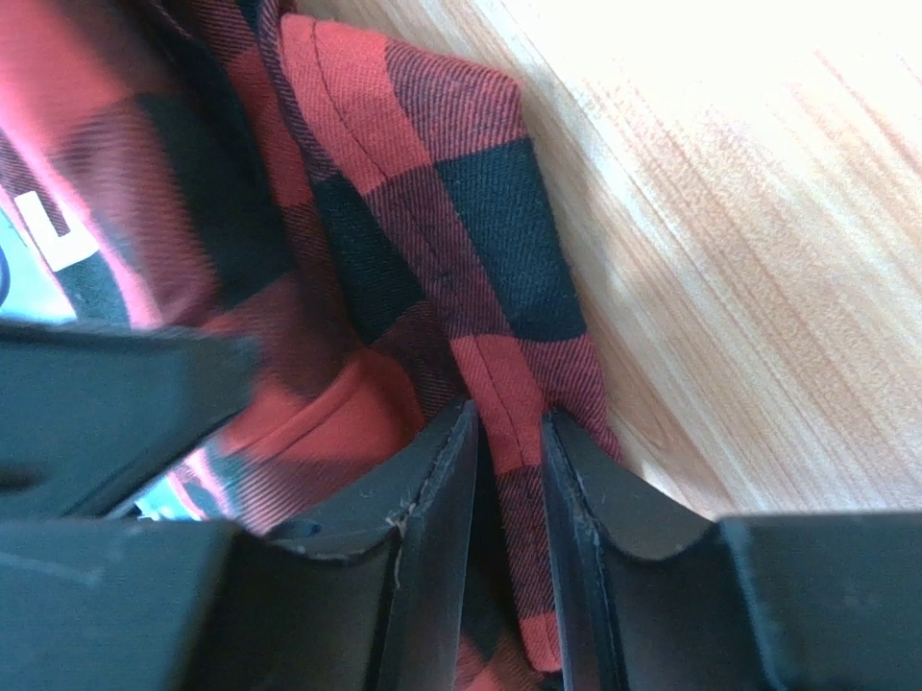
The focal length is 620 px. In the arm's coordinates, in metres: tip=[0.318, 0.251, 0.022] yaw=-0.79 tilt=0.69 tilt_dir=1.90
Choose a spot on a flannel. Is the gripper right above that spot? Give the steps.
Flannel: at (285, 161)
Where the gripper would land: (508, 414)
Gap right in the picture ≈ -0.048 m
Gap up in the picture ≈ 0.057 m
Picture right, in the arm's axes = (cos(yaw), sin(yaw)) = (cos(-0.79), sin(-0.79)) = (0.704, -0.710)
Picture up, in the arm's axes = (-sin(yaw), cos(yaw)) = (0.710, 0.704)
Move = gap right × picture right + gap up × picture up = -0.048 × (0.704, -0.710) + 0.057 × (0.710, 0.704) = (0.007, 0.074) m
Goal = tip + move = (0.318, 0.251) + (0.007, 0.074) = (0.325, 0.325) m
Distance to move = √(0.007² + 0.074²) = 0.074 m
Lined up (within 0.02 m)? 0.074 ≥ 0.02, so no
